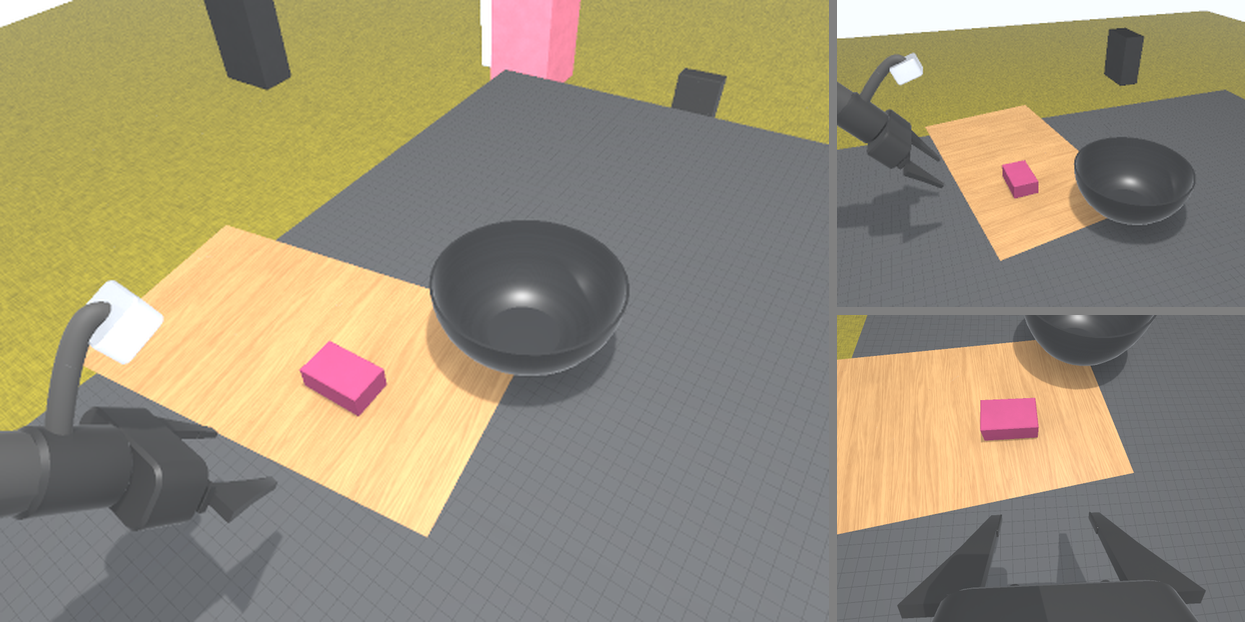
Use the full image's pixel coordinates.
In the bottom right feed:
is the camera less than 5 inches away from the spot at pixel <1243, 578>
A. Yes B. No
B.
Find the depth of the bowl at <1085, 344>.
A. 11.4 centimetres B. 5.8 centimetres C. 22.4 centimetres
C.
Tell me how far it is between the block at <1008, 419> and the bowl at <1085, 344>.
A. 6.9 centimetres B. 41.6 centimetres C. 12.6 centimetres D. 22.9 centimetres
C.
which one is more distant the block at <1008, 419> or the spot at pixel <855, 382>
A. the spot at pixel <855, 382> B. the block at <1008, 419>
A.
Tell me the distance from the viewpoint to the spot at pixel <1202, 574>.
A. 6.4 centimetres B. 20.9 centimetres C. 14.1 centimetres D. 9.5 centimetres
B.
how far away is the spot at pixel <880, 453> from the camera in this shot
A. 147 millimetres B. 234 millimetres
B.
